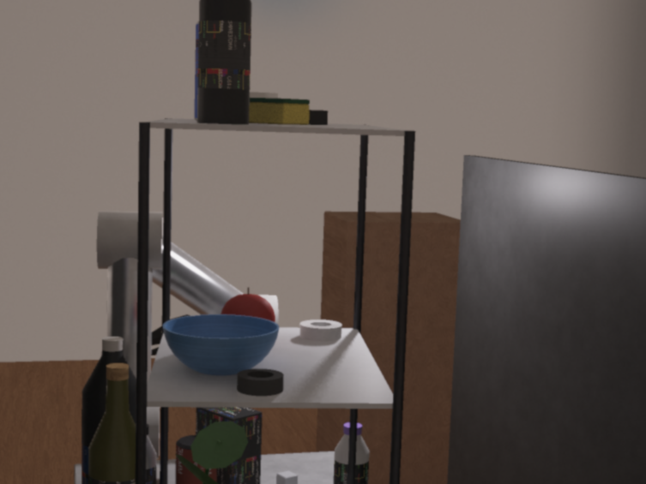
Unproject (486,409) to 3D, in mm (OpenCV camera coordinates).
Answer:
(299, 307, 1902)

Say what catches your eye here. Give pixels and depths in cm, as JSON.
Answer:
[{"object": "bottle", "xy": [344, 465], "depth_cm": 169.1}, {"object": "sponge", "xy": [279, 111], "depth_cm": 129.4}]

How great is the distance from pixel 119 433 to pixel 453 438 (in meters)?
0.859

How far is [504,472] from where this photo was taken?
182.4 centimetres

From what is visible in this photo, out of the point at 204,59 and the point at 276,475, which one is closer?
the point at 204,59

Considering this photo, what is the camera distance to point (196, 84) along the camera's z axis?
1.246m

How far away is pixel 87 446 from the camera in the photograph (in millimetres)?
1520

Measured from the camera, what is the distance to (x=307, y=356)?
141.6 cm

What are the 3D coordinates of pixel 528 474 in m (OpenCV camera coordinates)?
(0.343, 0.388, 1.726)

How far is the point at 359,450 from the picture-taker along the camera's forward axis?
5.556 feet

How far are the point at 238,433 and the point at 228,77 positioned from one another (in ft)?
1.344

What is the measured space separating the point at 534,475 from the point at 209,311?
2.044ft

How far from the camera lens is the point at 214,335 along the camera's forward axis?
4.560 ft

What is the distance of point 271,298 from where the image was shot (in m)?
1.906

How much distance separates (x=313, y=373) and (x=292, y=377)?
36 mm

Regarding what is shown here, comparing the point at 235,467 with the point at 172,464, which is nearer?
the point at 235,467

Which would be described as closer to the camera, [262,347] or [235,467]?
[262,347]

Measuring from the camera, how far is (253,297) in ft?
4.783
